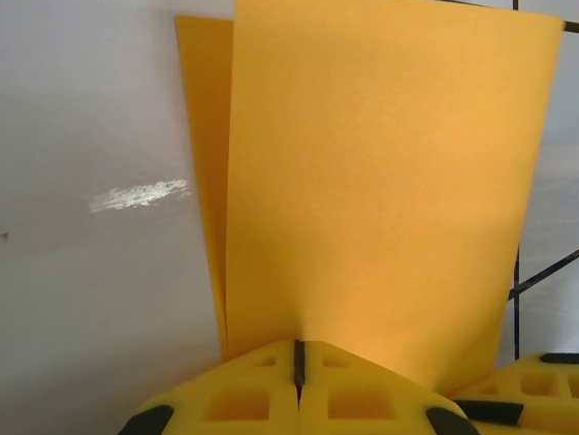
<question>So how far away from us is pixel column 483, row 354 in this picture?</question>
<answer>About 14.0 cm.</answer>
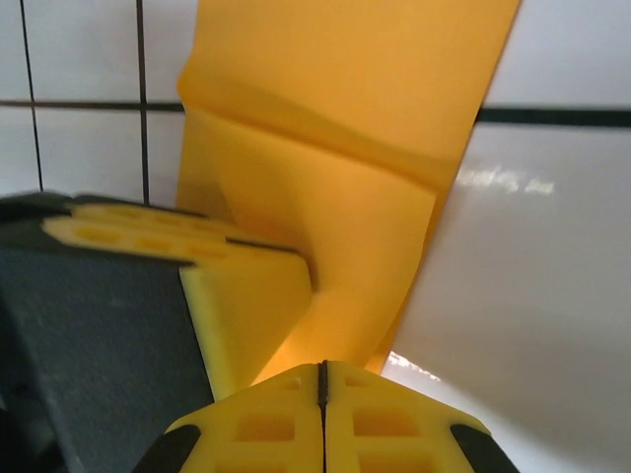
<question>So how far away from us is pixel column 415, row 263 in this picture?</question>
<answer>About 9.6 cm.</answer>
